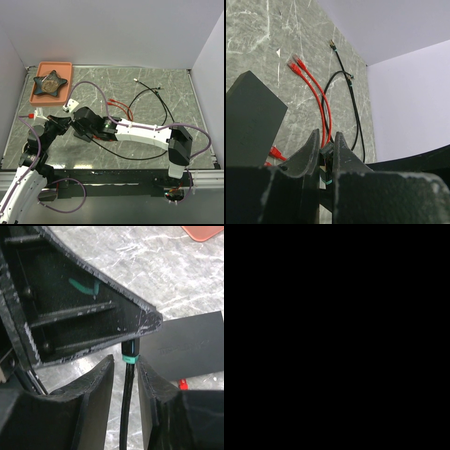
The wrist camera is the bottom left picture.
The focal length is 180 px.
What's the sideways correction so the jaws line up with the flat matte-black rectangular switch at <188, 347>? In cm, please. 9.9 centimetres to the right
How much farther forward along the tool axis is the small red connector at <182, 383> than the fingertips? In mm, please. Roughly 55 millimetres
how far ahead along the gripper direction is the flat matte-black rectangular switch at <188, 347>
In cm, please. Roughly 9.9 centimetres
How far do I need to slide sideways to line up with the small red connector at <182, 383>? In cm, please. 8.9 centimetres to the right
